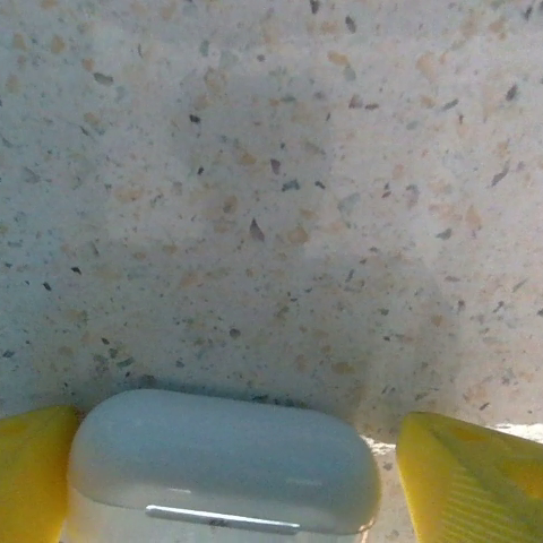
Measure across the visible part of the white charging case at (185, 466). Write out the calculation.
Physical span ≈ 5.4 cm
Edge pixels: (69, 466), (375, 466)
Apparent span = 375 - 69 = 306 px
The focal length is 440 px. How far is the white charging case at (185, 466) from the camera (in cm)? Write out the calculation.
Distance = focal length * physical span / apparent span = 440 * 5.4 / 306 = 7.8 cm
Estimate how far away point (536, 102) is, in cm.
7.6
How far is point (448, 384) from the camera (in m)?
0.091
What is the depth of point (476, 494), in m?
0.065
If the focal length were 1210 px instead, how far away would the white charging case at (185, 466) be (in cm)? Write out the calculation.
Distance = focal length * physical span / apparent span = 1210 * 5.4 / 306 = 21.4 cm
